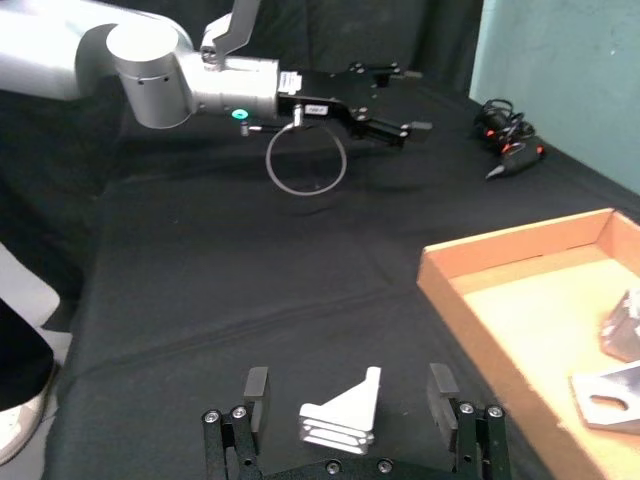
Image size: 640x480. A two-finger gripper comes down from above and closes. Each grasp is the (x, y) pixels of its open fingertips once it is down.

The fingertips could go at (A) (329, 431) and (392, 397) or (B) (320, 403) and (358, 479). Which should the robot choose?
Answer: B

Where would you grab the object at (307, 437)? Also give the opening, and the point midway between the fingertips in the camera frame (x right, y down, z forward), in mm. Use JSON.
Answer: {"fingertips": [[283, 443], [396, 414]], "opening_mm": 71, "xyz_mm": [13, 113, 235]}

